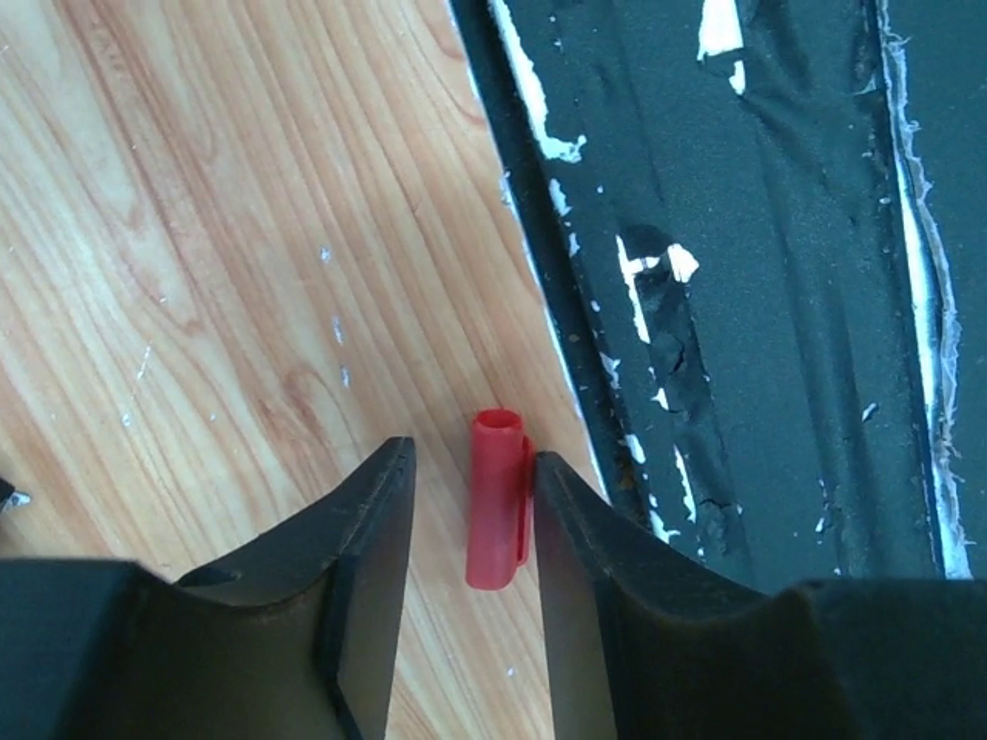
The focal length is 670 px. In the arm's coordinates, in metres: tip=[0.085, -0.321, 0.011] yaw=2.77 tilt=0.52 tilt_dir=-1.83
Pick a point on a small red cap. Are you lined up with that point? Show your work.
Small red cap: pixel (495, 500)
Going straight down, the gripper lands at: (471, 459)
Offset right in the picture ≈ 0.006 m
Offset up in the picture ≈ -0.006 m
Picture right, in the arm's axes = (cos(yaw), sin(yaw)) = (cos(2.77), sin(2.77)) = (-0.932, 0.363)
Picture up, in the arm's axes = (-sin(yaw), cos(yaw)) = (-0.363, -0.932)
Move = offset right × picture right + offset up × picture up = 0.006 × (-0.932, 0.363) + (-0.006) × (-0.363, -0.932) = (-0.003, 0.008) m
New position = tip + move = (0.085, -0.321) + (-0.003, 0.008) = (0.082, -0.313) m
Length of the move = √((-0.003)² + 0.008²) = 0.009 m
Lined up (within 0.02 m)? 0.009 < 0.02, so yes
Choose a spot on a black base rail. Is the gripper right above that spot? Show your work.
Black base rail: pixel (765, 278)
Going straight down, the gripper lands at: (471, 459)
Offset right in the picture ≈ 0.058 m
Offset up in the picture ≈ 0.042 m
Picture right, in the arm's axes = (cos(yaw), sin(yaw)) = (cos(2.77), sin(2.77)) = (-0.932, 0.363)
Picture up, in the arm's axes = (-sin(yaw), cos(yaw)) = (-0.363, -0.932)
Move = offset right × picture right + offset up × picture up = 0.058 × (-0.932, 0.363) + 0.042 × (-0.363, -0.932) = (-0.069, -0.018) m
New position = tip + move = (0.085, -0.321) + (-0.069, -0.018) = (0.016, -0.339) m
Length of the move = √((-0.069)² + (-0.018)²) = 0.071 m
Lined up (within 0.02 m)? 0.071 ≥ 0.02, so no
